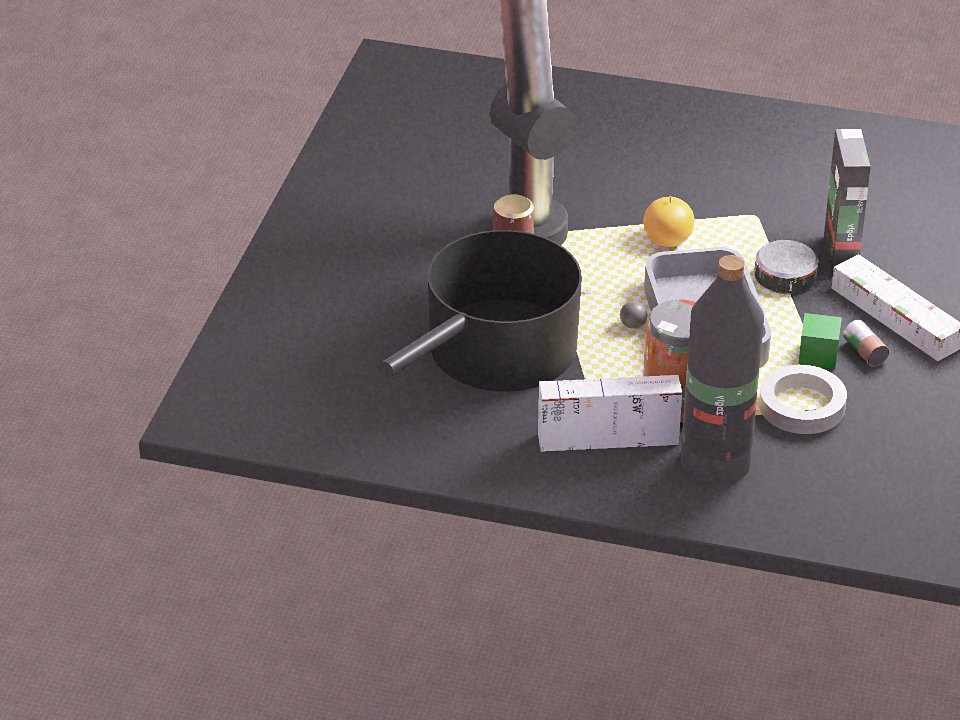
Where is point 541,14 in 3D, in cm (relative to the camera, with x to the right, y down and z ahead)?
(8.0, -44.8, 348.6)

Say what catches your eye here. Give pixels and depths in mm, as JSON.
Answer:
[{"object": "battery", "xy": [866, 343], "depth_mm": 3512}, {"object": "box", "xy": [897, 307], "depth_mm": 3560}]

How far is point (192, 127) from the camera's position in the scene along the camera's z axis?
5.446 metres

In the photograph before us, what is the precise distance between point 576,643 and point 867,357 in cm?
98.3

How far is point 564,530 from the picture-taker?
3.301 meters

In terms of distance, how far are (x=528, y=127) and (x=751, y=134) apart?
1.638 feet

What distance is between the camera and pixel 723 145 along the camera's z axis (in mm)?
3921

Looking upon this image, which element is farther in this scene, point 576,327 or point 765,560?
point 576,327

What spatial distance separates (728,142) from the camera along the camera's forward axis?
3927mm

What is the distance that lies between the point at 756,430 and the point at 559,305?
13.28 inches

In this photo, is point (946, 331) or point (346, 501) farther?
point (346, 501)

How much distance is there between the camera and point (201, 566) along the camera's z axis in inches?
174.68

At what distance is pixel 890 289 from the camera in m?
3.590

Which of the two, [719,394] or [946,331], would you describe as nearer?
[719,394]

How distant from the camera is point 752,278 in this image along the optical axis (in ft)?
12.039

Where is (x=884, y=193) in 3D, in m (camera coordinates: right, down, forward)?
(0.576, -0.237, 3.829)

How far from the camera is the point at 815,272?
3641mm

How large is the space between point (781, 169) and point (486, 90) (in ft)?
1.545
